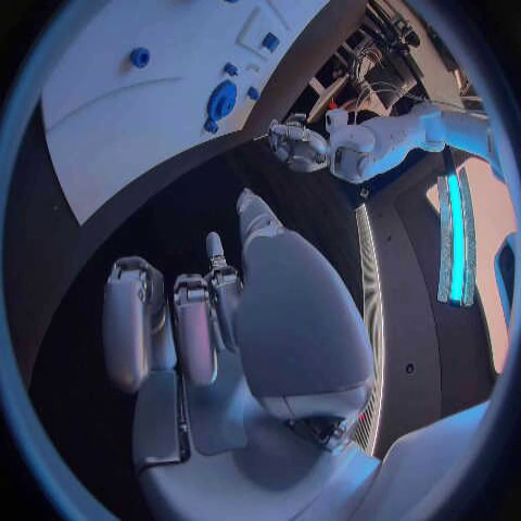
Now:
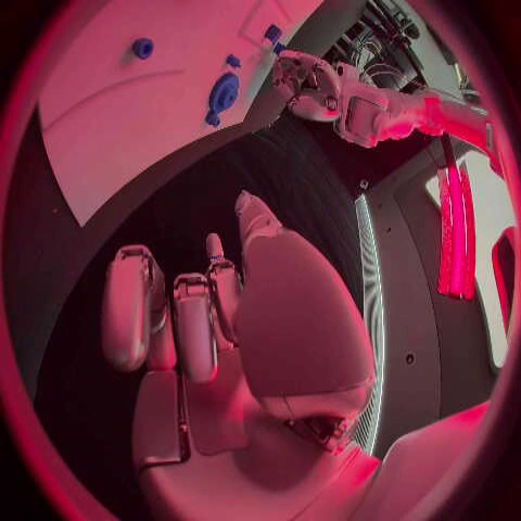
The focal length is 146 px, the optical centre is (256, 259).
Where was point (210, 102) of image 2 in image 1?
[208, 110]
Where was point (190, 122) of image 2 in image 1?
[188, 128]
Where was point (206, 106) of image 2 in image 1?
[205, 114]
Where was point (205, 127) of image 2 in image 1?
[204, 134]
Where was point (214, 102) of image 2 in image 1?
[212, 110]
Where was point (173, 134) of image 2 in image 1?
[172, 139]
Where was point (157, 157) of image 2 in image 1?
[157, 161]
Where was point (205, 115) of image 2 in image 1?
[204, 122]
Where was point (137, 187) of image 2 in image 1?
[137, 188]
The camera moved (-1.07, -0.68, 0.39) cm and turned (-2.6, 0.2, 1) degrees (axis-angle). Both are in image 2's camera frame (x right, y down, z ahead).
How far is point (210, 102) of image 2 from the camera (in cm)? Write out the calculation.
Same point in image 1: (208, 110)
Lens distortion: too large to triangulate
Depth ~ 17.3 cm
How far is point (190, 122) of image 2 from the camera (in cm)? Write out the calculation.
Same point in image 1: (188, 128)
Lens distortion: too large to triangulate
Depth ~ 17.6 cm
